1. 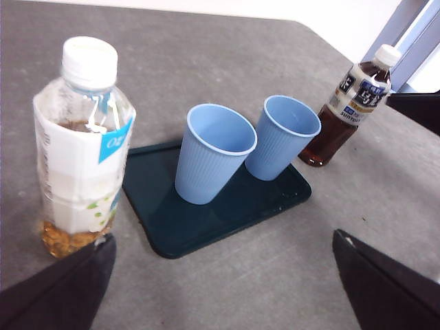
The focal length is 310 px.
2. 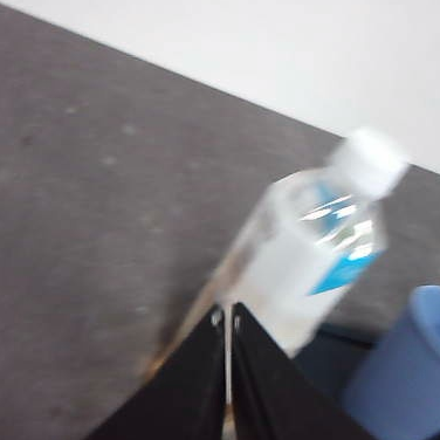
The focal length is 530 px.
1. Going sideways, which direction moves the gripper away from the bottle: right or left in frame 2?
left
